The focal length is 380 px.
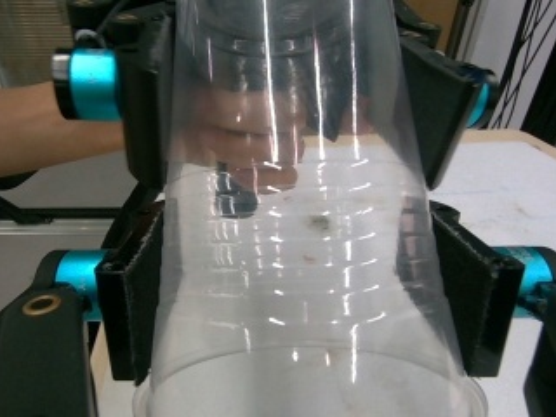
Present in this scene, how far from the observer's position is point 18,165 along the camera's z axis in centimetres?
28.9

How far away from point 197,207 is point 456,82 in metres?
0.05

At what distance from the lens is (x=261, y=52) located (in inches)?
2.59

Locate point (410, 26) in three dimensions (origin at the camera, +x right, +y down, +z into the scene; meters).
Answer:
(0.039, -0.054, 0.115)

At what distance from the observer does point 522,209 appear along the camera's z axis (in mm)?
399

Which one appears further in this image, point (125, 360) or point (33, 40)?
point (33, 40)

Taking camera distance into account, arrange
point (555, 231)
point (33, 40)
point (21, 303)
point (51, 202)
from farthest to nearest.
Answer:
point (33, 40)
point (51, 202)
point (555, 231)
point (21, 303)

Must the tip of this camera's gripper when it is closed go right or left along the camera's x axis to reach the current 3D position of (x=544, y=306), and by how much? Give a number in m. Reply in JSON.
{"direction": "right", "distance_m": 0.045}

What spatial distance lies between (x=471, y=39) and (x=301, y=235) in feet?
6.88

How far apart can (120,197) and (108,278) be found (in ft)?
5.77

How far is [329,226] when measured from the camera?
0.06 meters

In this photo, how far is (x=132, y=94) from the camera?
63 mm

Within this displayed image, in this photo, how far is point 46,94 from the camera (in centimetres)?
27.1

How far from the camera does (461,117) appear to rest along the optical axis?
0.245 feet

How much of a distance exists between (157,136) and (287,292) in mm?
36

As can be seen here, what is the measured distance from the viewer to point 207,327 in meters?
0.06

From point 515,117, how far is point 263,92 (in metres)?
1.48

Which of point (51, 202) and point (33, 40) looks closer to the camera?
point (51, 202)

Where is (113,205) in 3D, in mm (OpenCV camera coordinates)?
(-721, -11, 1607)

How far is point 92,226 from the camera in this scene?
1463mm

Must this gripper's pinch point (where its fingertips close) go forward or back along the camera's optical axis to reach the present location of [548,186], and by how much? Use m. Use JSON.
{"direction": "forward", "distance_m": 0.330}

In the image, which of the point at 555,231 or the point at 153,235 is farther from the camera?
the point at 555,231

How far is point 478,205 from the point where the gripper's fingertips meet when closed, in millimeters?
356

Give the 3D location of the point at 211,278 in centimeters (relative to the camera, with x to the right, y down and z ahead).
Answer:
(-1.1, 1.2, 6.2)

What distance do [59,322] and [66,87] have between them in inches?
1.69

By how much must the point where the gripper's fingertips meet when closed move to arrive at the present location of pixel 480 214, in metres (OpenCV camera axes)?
(0.199, 0.000, 0.276)

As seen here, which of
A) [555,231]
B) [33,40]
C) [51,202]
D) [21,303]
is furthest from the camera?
[33,40]
